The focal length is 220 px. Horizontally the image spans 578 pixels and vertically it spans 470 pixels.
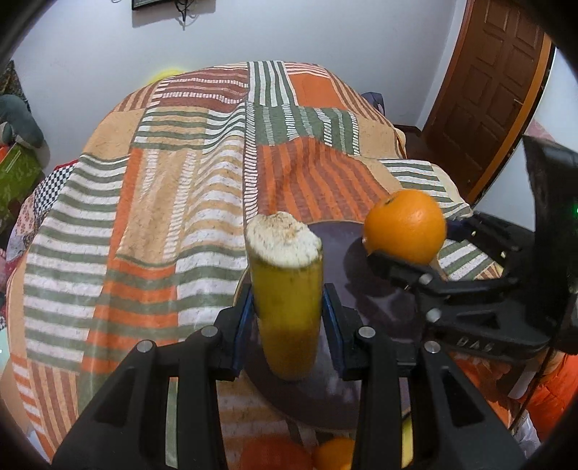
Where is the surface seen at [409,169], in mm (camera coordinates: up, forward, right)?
(104, 317, 196)

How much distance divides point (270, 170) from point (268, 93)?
0.787 ft

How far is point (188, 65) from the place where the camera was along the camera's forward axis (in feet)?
2.595

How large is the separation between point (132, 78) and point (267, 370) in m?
1.282

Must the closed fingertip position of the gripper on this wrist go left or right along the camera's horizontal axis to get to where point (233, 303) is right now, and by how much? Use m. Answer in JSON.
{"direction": "left", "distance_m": 0.044}

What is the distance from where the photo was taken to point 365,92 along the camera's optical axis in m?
1.307

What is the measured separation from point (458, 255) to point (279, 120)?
34.8 centimetres

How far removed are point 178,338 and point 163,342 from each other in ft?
0.052

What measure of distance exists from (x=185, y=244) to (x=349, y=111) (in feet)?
1.321

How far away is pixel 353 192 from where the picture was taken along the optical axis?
26.9 centimetres

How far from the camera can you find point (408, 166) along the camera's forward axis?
0.321 meters

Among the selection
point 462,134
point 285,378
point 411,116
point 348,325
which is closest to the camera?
point 348,325

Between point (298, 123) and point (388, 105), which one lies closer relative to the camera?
point (298, 123)

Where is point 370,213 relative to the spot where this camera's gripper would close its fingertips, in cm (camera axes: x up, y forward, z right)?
(4.9, 2.2, 5.8)

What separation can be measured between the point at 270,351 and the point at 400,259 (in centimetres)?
9.6

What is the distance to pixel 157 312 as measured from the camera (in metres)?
0.164

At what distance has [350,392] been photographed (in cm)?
13.4

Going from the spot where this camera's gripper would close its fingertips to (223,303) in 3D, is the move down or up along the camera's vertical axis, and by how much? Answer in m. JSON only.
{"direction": "down", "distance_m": 0.022}

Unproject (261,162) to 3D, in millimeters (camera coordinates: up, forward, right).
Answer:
(94, 283, -37)

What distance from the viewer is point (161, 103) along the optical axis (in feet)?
0.971

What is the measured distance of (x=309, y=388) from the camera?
0.441 feet

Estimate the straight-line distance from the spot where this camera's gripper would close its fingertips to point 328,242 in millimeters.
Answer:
91

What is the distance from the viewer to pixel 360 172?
298 mm

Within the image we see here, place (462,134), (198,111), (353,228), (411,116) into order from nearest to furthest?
(353,228)
(198,111)
(462,134)
(411,116)

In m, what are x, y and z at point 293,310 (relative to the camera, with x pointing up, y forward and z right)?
(-0.034, 0.094, 0.002)

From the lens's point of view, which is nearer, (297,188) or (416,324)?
(416,324)

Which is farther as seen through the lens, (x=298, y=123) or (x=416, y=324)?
(x=298, y=123)
